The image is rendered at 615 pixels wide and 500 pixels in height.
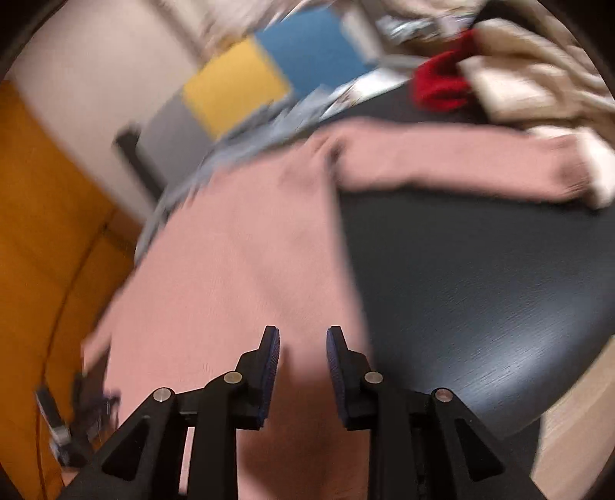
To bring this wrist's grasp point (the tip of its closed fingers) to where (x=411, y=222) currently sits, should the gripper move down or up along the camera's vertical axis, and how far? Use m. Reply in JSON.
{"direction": "up", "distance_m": 0.073}

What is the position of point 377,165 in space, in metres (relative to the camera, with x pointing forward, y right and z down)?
(0.207, 0.072, -0.099)

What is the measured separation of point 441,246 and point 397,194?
0.073 metres

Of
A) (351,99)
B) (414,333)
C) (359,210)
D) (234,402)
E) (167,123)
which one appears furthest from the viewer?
(167,123)

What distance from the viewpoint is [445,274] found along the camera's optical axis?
0.457 feet

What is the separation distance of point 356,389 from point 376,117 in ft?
1.249

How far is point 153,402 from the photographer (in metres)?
0.060

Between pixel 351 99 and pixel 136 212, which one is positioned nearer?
pixel 351 99

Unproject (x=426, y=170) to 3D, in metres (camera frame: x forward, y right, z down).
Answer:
(0.177, 0.110, -0.086)

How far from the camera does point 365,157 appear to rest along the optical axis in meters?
0.218

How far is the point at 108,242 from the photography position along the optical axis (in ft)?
3.381

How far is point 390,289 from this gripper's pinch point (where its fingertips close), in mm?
70

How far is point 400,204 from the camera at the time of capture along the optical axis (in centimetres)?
19.2

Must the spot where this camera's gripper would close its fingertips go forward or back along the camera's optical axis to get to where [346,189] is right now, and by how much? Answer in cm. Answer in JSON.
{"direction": "forward", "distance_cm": 10.3}

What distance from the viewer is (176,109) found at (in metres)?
0.777

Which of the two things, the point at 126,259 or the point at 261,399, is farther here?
the point at 126,259

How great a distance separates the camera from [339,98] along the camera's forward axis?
0.645 m

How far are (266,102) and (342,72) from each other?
33.9 cm

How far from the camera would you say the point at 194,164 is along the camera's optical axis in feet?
3.096

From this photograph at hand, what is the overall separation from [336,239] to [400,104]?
0.303 m

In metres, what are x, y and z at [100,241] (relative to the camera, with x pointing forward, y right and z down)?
(0.982, -1.149, -0.146)

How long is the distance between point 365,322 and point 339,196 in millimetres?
133

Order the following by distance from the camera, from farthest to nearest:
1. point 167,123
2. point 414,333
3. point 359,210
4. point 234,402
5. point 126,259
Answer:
point 126,259
point 167,123
point 359,210
point 414,333
point 234,402

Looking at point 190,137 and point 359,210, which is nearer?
point 359,210

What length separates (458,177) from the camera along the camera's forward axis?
0.518 feet

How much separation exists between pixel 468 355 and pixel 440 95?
0.363 m

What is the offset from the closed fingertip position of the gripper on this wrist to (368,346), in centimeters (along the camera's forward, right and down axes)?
(1.3, 4.1, 1.4)
